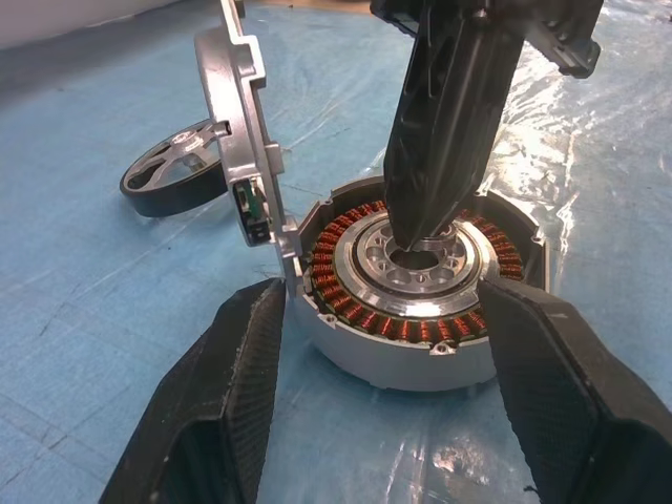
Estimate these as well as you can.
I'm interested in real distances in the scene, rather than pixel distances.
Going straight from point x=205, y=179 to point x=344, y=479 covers 0.144 m.
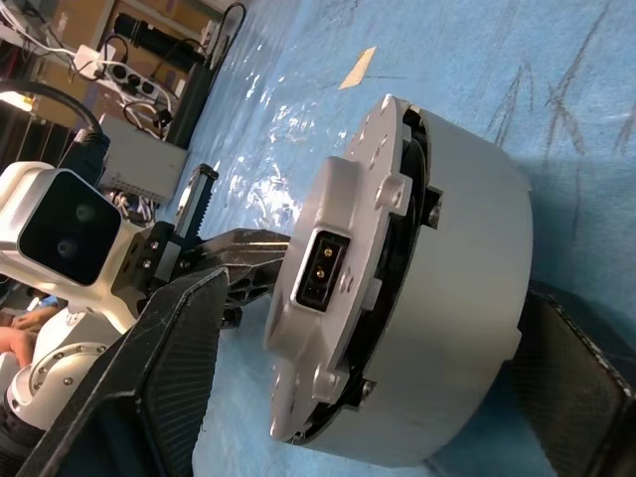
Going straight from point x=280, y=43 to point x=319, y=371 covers 0.460 m.
